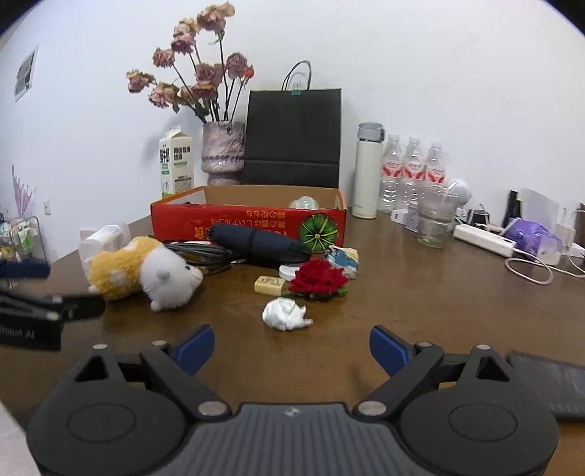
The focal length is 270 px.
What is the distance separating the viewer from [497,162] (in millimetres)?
622

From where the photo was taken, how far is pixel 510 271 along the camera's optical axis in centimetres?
38.5

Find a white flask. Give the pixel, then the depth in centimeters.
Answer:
(368, 172), 60.0 centimeters

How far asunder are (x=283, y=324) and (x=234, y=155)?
0.598 meters

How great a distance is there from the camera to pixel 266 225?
405mm

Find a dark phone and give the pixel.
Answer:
(548, 385)

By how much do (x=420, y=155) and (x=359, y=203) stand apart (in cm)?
25.6

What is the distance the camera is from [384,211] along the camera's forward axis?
731 millimetres

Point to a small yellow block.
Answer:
(269, 285)

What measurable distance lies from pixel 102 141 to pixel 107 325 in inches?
42.38

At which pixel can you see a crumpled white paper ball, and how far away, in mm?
[285,313], 238 mm

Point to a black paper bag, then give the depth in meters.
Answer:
[293, 136], 0.641 meters

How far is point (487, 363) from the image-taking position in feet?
0.237

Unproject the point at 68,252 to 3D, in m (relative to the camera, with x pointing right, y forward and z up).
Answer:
(-1.287, 1.159, 0.069)

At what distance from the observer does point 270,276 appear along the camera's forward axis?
13.46 inches

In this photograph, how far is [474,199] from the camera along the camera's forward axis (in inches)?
27.09

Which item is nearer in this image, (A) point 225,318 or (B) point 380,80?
(A) point 225,318

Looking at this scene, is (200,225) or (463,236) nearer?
(200,225)

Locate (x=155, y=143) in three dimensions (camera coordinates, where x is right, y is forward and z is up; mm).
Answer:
(-508, 832, 440)

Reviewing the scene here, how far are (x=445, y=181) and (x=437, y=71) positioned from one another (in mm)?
341

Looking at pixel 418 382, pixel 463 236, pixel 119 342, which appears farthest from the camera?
pixel 463 236

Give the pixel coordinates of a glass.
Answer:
[435, 223]

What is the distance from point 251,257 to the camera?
0.362m
